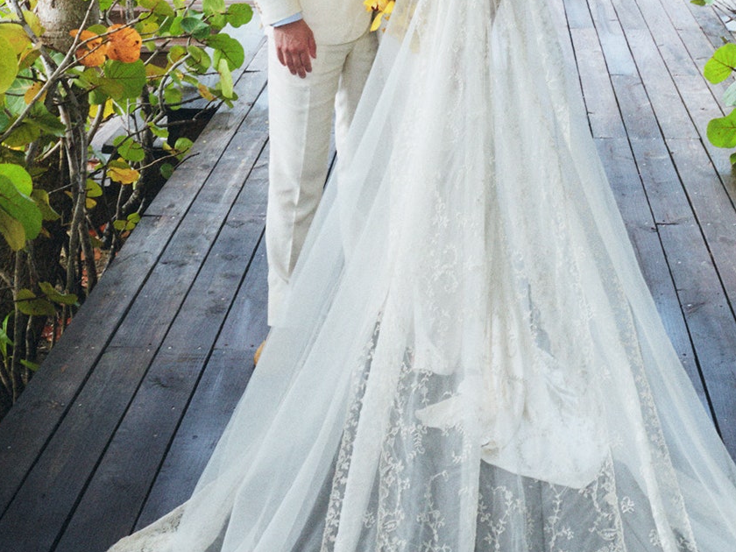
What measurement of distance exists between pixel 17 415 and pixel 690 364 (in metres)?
1.53

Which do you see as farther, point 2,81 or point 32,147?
point 32,147

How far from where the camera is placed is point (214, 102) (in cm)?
465

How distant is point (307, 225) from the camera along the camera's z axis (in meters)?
2.79

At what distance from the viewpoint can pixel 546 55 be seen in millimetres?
2087

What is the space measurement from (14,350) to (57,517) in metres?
0.73

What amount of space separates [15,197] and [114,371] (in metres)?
0.97

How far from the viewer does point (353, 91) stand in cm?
272

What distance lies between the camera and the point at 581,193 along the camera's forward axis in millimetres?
2105

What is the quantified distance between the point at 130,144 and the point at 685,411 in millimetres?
1835

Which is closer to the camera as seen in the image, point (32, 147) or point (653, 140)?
point (32, 147)

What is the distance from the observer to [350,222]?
2.18 metres

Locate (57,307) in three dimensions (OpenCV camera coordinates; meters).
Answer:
(-0.82, 0.08, 3.22)

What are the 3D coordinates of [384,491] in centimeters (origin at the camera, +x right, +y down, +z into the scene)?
(3, 35, 192)

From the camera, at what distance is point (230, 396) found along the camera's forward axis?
8.80 feet

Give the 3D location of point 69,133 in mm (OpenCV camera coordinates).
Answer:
(-718, -351, 2869)

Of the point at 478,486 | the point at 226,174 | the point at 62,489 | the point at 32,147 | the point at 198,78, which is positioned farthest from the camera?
the point at 198,78

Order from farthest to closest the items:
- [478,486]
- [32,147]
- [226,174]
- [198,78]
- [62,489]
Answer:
[198,78]
[226,174]
[32,147]
[62,489]
[478,486]

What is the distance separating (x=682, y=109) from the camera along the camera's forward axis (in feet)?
14.6

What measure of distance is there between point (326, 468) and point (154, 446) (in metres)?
0.61

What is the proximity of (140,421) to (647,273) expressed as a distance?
1.43 meters

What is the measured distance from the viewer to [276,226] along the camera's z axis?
281 centimetres

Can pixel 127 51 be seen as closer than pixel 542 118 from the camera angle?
No
